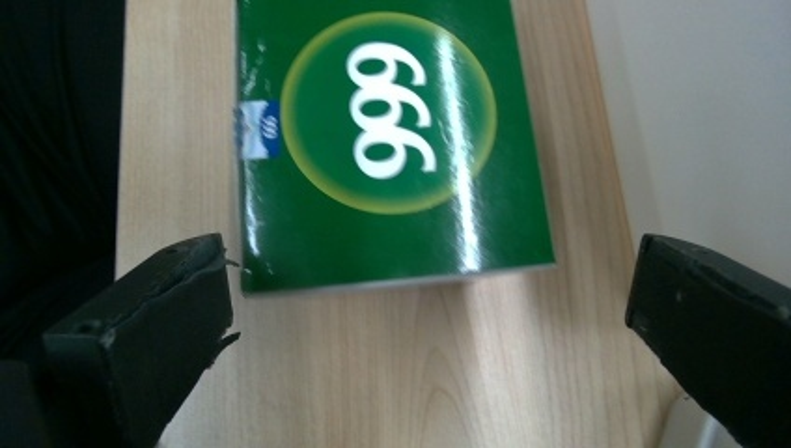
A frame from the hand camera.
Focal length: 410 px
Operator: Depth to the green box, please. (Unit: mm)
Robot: 100 mm
